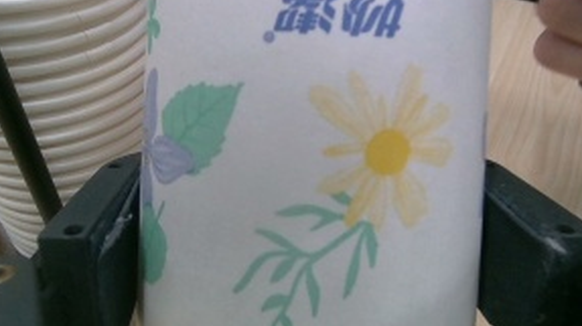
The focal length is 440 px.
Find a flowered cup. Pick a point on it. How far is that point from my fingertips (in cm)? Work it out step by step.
Where the fingertips would meet: at (291, 181), depth ~ 11.4 cm
Flowered cup: at (321, 160), depth ~ 4.9 cm
Forward = object depth - fingertip depth = 4.9 - 11.4 = -6.5 cm
Right of the fingertips ~ -0.2 cm
Down from the fingertips ~ -0.6 cm
Distance = sqrt(forward**2 + right**2 + down**2) = sqrt((-6.5)**2 + (-0.2)**2 + (-0.6)**2) = 6.5 cm
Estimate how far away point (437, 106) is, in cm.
5.2
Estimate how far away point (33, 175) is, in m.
0.115
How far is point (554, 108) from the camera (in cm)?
27.7
